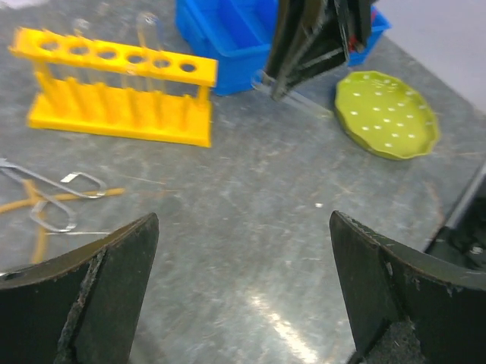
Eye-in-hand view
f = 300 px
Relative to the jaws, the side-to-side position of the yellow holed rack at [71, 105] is 0.230 m left.
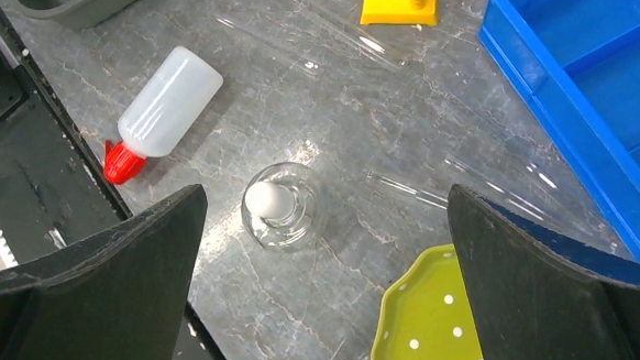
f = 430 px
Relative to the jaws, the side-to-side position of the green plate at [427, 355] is 0.082 m right.
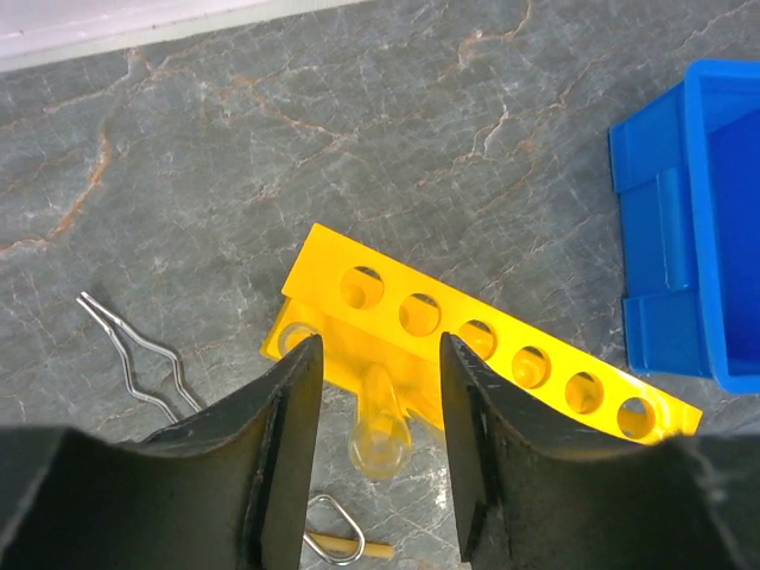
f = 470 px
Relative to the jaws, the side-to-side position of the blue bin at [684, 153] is 0.181 m right.
